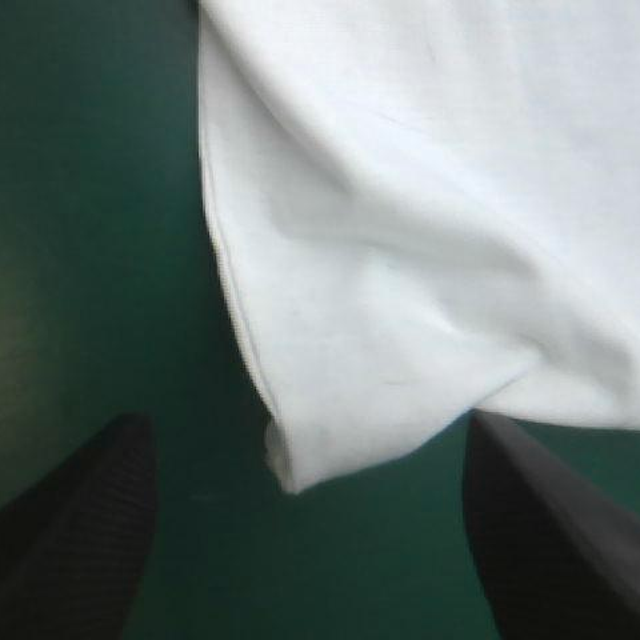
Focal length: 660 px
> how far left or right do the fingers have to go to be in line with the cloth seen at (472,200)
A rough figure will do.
Estimate: 5 centimetres right.
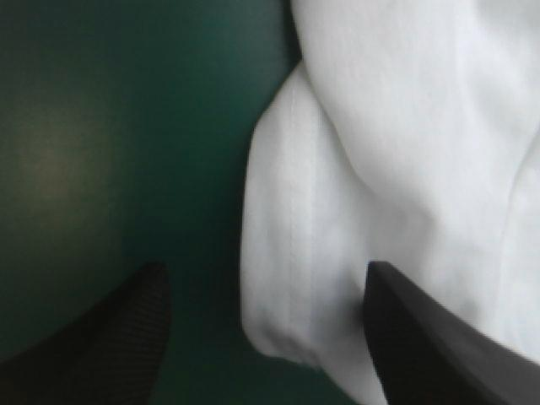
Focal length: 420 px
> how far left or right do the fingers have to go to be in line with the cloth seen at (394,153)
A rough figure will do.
Estimate: 4 centimetres right.
